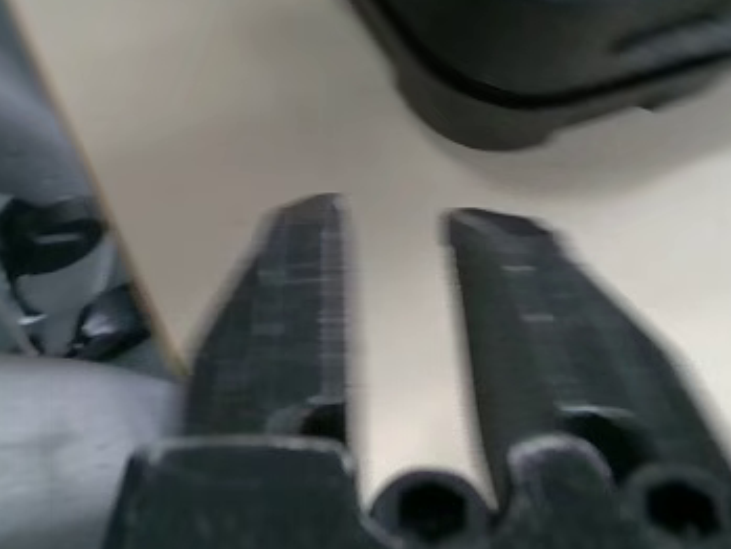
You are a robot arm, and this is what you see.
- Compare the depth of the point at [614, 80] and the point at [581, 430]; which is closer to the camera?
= point at [581, 430]
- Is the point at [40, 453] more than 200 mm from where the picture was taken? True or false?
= true
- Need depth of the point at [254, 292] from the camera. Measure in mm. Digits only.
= 82
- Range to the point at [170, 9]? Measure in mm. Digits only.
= 215
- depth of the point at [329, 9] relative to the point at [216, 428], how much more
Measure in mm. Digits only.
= 147
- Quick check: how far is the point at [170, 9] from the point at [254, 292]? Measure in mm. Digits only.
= 157
